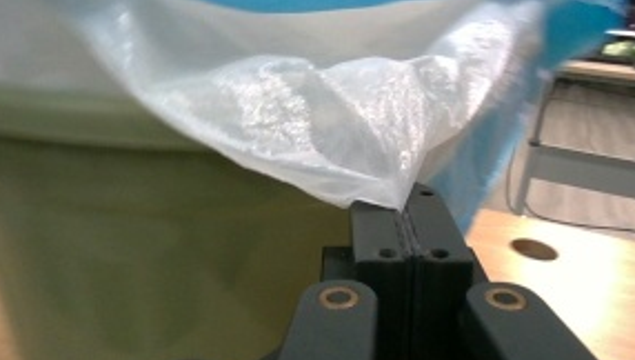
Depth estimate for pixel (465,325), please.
7.0 cm
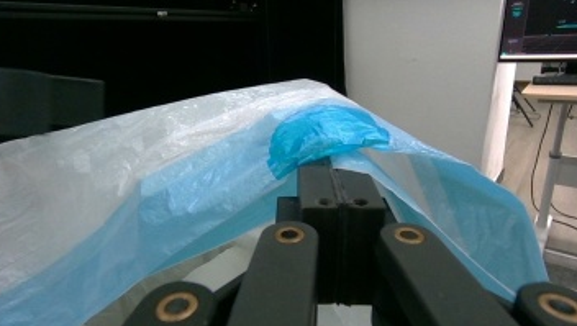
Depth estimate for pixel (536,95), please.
127.6 cm
